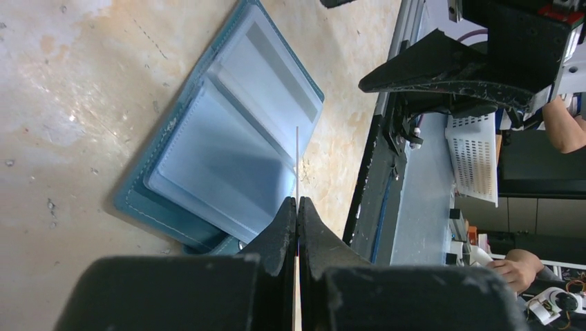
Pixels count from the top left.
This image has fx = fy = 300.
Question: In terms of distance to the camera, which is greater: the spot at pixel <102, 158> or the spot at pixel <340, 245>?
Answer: The spot at pixel <102, 158>

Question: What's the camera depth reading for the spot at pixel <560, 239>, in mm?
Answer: 3779 mm

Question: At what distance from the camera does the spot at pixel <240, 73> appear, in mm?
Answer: 176 mm

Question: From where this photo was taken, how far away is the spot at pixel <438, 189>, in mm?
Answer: 682 mm

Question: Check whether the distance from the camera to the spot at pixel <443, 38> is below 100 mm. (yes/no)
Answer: No

